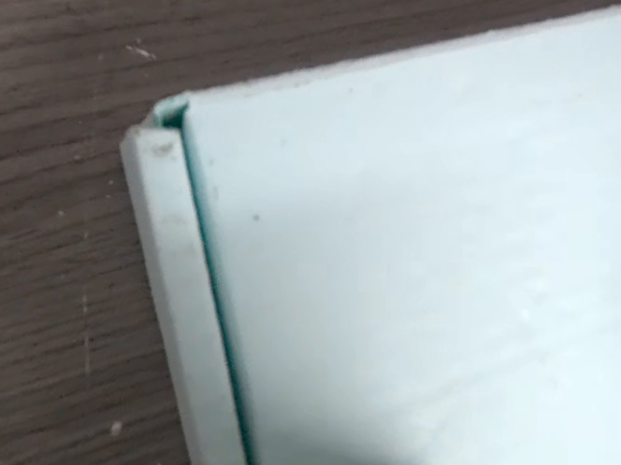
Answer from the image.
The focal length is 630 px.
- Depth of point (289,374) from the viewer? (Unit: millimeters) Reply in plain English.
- I'd estimate 93 millimeters.
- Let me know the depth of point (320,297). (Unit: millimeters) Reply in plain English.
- About 95 millimeters from the camera.
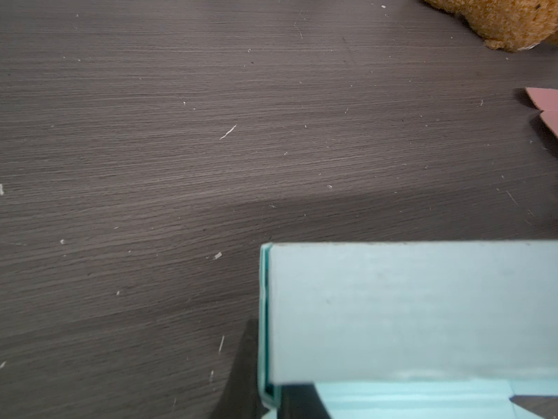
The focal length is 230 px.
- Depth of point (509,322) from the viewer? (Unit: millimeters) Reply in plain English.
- I'd estimate 73 millimeters.
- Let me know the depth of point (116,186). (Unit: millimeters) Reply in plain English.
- About 191 millimeters from the camera.
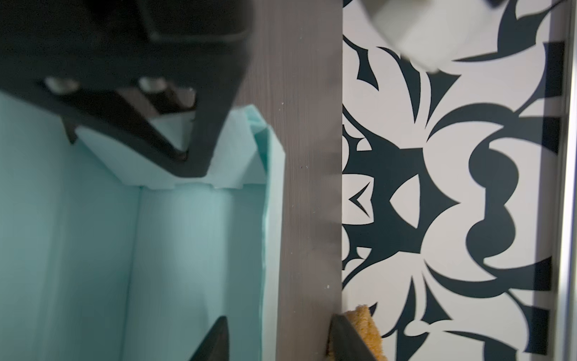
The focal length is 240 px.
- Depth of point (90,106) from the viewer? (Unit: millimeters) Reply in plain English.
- I'd estimate 71 millimeters.
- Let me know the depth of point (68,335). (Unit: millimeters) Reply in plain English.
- About 117 millimeters from the camera.
